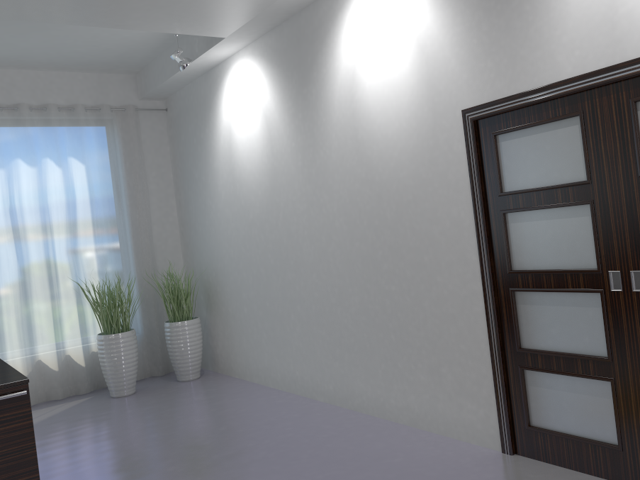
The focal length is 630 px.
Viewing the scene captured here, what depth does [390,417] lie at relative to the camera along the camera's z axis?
4613 millimetres

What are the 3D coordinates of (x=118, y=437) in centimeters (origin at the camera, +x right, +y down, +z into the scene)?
(-160, 157, 501)

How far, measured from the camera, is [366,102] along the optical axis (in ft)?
14.6

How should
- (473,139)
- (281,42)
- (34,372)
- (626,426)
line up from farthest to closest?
(34,372) > (281,42) > (473,139) > (626,426)

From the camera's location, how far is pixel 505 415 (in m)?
3.72

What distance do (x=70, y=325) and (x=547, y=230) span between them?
17.0 feet

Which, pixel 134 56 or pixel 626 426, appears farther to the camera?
pixel 134 56

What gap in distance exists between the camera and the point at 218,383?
21.3ft

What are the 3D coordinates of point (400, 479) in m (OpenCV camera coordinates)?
(0.46, 1.35, 3.56)

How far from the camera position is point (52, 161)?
21.9 ft

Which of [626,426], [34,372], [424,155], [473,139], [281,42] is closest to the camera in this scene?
[626,426]

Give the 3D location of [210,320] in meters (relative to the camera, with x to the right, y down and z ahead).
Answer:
(-1.23, 0.90, 7.06)

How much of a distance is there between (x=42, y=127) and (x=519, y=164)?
522 centimetres

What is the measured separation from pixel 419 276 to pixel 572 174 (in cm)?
130

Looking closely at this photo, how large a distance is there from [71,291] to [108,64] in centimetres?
248

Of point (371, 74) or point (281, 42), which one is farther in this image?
point (281, 42)

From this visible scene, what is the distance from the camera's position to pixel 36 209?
6544 mm

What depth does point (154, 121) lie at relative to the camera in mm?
7421

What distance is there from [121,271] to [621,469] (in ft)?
17.7

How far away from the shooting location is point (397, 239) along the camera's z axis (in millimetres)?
4342

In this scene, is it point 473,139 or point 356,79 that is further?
point 356,79

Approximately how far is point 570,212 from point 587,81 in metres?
0.66

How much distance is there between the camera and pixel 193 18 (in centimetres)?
488
